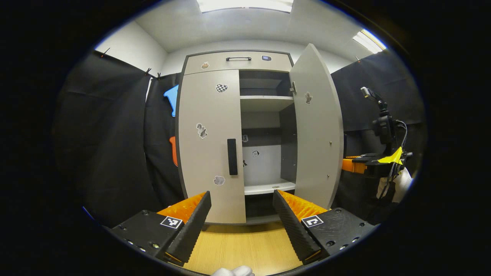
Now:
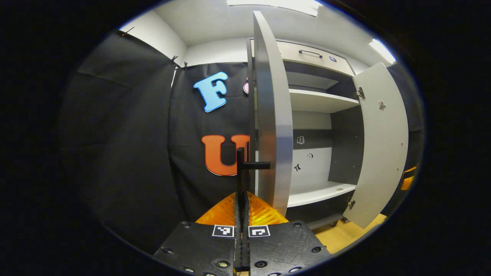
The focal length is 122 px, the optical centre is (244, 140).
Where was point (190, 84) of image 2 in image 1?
[161, 93]
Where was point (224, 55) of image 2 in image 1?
hidden
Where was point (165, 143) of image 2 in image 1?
[143, 144]
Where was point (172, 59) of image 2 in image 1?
[147, 72]
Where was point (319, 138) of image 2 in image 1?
[266, 136]
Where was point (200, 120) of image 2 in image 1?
[169, 123]
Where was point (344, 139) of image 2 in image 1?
[284, 137]
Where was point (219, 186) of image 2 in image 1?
hidden
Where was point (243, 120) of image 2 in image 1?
hidden
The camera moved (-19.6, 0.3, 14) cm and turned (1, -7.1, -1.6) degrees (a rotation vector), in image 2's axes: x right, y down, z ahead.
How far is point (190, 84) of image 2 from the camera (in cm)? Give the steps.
In image 1: (161, 93)
Lens distortion: too large to triangulate
Estimated depth ≈ 73.0 cm
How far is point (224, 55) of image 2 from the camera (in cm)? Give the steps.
In image 1: hidden, so can't triangulate
Estimated depth ≈ 78.4 cm
